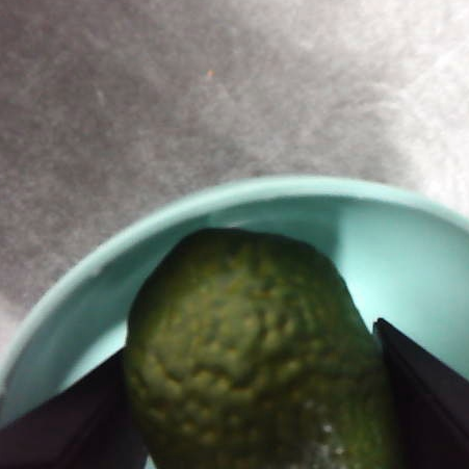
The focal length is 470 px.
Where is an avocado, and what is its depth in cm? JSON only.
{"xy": [255, 369], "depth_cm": 7.4}
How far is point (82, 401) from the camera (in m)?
0.084
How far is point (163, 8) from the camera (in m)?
0.121
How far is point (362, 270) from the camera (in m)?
0.140
